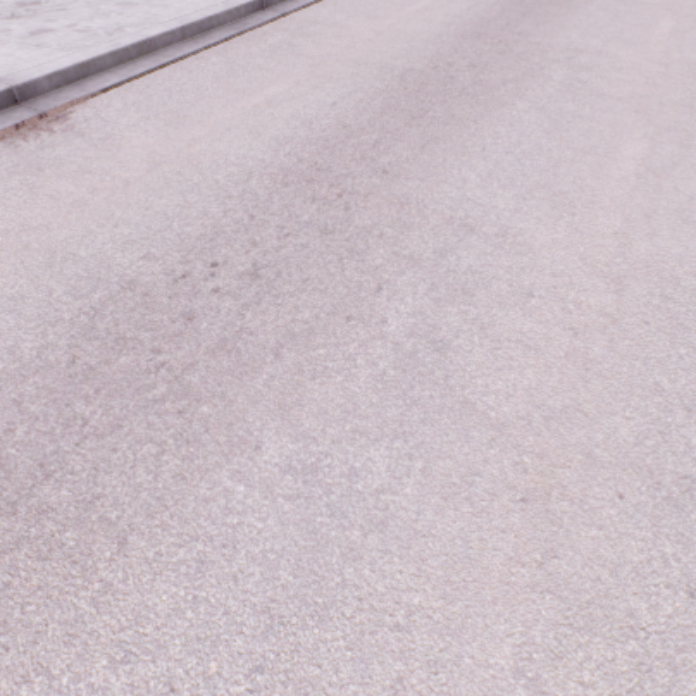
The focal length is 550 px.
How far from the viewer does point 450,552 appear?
2262 millimetres

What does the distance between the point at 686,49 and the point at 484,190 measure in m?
5.18

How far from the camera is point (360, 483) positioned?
247 cm

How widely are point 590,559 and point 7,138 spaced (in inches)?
232

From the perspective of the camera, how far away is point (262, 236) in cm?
389

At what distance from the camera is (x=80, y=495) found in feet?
7.68

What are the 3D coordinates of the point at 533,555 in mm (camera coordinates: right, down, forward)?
(707, 802, 2275)

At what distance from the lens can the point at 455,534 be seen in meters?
2.32

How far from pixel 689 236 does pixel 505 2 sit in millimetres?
7592

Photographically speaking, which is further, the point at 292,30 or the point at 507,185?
the point at 292,30

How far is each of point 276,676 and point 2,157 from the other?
16.5 feet

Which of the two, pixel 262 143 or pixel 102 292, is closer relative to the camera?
pixel 102 292

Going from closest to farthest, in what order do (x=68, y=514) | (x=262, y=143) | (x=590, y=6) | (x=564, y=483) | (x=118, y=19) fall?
1. (x=68, y=514)
2. (x=564, y=483)
3. (x=262, y=143)
4. (x=118, y=19)
5. (x=590, y=6)

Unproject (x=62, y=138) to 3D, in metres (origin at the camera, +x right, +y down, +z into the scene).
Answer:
(-2.82, -2.07, 5.09)

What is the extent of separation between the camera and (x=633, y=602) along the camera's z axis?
217 centimetres

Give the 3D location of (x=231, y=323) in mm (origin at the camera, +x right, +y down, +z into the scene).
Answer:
(-700, -155, 3200)

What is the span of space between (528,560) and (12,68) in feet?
23.3

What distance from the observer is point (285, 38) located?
7811 millimetres

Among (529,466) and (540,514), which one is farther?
(529,466)

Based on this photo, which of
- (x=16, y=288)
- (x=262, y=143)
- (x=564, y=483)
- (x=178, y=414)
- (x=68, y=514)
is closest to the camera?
(x=68, y=514)

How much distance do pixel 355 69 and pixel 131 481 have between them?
6.05m

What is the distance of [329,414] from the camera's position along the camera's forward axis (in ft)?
8.98

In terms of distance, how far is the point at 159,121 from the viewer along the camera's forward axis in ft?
17.9
